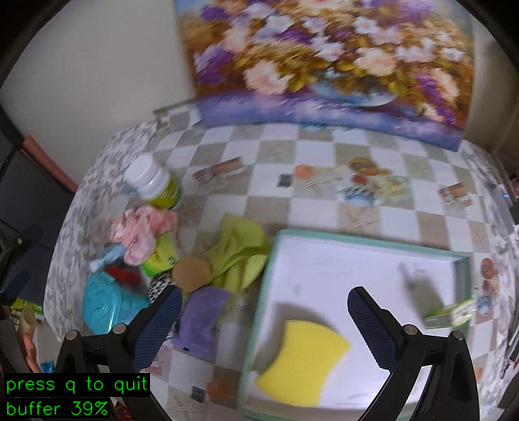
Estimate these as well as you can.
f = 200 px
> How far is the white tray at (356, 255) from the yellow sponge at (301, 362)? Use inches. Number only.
5.7
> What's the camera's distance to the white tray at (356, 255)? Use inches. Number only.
9.1
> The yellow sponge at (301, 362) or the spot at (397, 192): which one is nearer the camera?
yellow sponge at (301, 362)
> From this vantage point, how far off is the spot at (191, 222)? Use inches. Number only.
11.7
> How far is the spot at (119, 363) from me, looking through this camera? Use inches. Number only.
1.7
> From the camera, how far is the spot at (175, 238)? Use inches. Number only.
11.5
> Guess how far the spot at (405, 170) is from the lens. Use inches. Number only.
10.6
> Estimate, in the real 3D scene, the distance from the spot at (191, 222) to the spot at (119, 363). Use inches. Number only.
10.6
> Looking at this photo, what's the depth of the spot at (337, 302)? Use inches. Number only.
8.4
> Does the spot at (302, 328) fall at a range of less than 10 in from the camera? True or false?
True.
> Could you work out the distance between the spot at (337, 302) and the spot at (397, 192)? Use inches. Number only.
7.6
